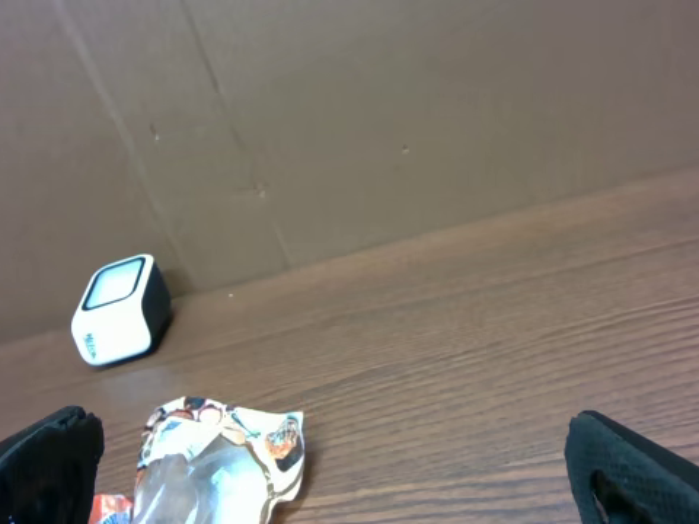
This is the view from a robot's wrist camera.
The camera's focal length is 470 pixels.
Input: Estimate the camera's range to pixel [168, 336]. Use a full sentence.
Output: The camera sees pixel [168, 336] at a depth of 23.2 in.
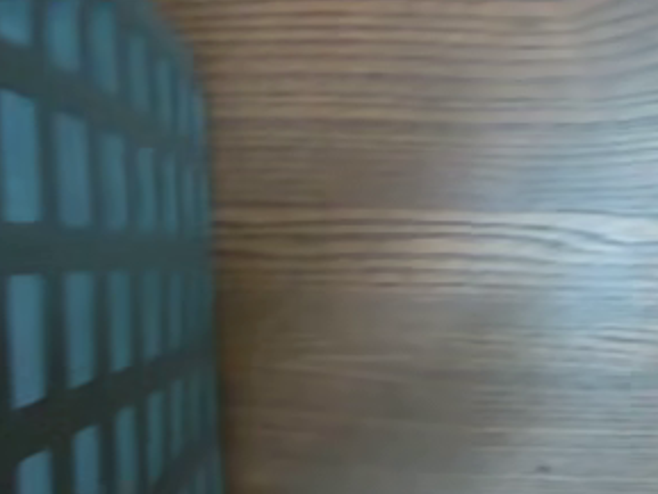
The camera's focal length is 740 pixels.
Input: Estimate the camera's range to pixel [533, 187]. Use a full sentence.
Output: The camera sees pixel [533, 187] at a depth of 12.7 in.
